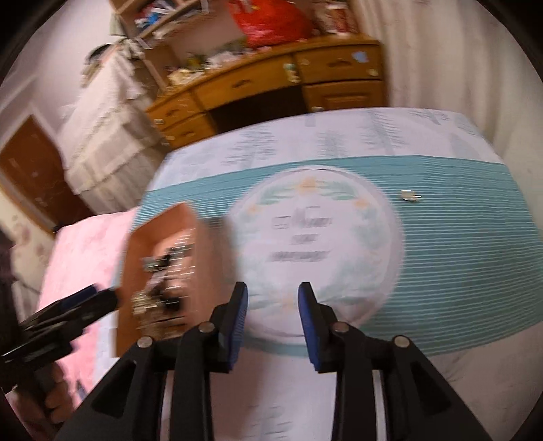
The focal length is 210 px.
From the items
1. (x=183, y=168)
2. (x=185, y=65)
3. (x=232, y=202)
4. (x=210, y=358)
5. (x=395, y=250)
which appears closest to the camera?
(x=210, y=358)

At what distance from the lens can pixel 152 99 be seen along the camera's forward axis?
93.7 cm

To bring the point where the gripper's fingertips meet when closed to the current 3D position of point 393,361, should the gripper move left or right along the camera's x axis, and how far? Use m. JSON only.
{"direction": "right", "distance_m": 0.044}

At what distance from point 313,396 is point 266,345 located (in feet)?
0.207

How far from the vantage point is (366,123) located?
10.70 inches

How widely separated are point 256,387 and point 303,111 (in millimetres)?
964

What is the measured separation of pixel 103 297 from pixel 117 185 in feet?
5.360

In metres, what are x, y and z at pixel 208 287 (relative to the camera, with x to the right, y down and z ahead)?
(-0.061, 0.052, 0.190)

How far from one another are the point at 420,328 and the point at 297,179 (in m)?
0.214

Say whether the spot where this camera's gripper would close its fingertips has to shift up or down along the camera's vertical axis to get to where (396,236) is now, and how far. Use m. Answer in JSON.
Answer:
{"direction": "up", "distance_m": 0.034}

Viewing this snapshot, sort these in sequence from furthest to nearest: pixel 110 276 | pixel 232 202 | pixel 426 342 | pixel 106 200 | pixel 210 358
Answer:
pixel 106 200, pixel 110 276, pixel 232 202, pixel 426 342, pixel 210 358

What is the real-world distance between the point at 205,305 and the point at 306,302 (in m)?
0.108

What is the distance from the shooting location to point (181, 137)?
1016mm

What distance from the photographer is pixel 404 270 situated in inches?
6.12

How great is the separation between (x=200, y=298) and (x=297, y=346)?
9.3 centimetres

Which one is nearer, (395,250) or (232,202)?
(395,250)

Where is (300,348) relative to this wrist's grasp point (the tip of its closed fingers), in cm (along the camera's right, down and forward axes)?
(2.2, 6.0, 2.4)

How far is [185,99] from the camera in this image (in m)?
0.803

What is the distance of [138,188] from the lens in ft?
4.281

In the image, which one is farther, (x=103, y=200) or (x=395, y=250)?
(x=103, y=200)

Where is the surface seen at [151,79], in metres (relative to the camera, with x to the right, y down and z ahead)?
(-0.759, -0.967, 0.861)

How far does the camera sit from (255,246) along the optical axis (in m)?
0.222

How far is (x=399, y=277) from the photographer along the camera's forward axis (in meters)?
0.154

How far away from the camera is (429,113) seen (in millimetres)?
244

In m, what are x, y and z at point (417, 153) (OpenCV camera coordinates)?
(0.193, -0.107, 0.212)

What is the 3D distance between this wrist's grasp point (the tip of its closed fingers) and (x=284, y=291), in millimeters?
60
